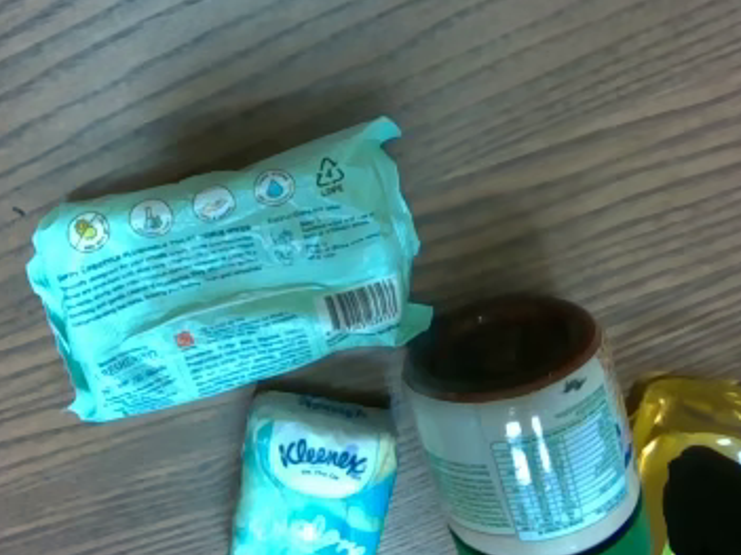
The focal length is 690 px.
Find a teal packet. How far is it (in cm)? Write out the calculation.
Position in the image: (222, 275)
Edge pixels: (51, 323), (412, 225)
Apparent span = √((412 − 51)² + (323 − 225)²) = 374 px
Physical span ≈ 12.0 cm
Distance = focal length × physical span ÷ apparent span = 690 × 12.0 ÷ 374 = 22.1 cm
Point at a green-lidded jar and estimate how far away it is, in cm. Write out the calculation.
Position in the image: (507, 376)
Edge pixels: (437, 487), (627, 430)
Apparent span = √((627 − 437)² + (487 − 430)²) = 198 px
Physical span ≈ 6.0 cm
Distance = focal length × physical span ÷ apparent span = 690 × 6.0 ÷ 198 = 20.9 cm
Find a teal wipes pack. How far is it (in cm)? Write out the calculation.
Position in the image: (319, 456)
Edge pixels: (242, 494), (384, 512)
Apparent span = √((384 − 242)² + (512 − 494)²) = 143 px
Physical span ≈ 5.0 cm
Distance = focal length × physical span ÷ apparent span = 690 × 5.0 ÷ 143 = 24.1 cm
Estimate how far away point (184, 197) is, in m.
0.21
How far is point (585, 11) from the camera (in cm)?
22.9
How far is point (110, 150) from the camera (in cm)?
22.8
